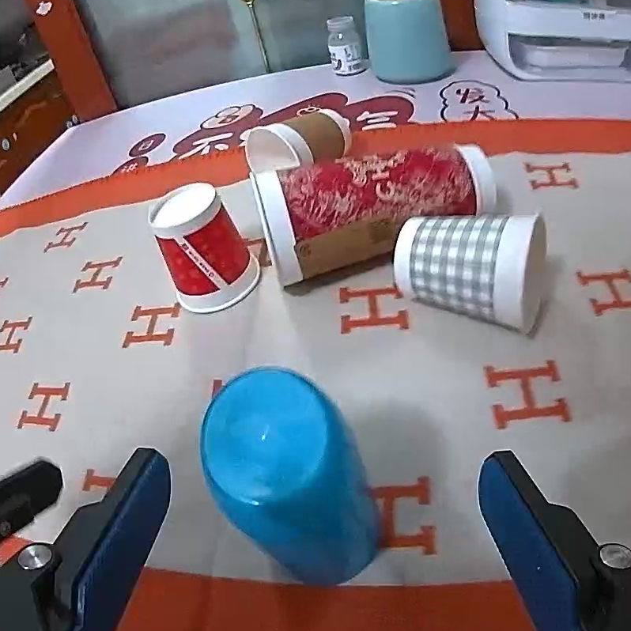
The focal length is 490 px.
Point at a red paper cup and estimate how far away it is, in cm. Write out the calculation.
Position in the image: (204, 251)
Edge pixels: (165, 262), (240, 233)
Span in the image = sqrt((240 - 165)**2 + (262 - 233)**2) = 80 px
Real span ~ 6.0 cm
Depth = focal length * real span / span in the image = 490 * 6.0 / 80 = 36.8 cm
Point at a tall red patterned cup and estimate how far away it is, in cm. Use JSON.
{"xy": [370, 211], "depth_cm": 32.2}
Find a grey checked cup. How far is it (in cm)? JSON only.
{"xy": [469, 266], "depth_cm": 27.6}
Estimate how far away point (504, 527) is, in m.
0.102
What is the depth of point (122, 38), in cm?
73.2
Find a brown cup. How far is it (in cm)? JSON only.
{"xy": [299, 140], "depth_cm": 41.4}
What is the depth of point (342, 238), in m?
0.326
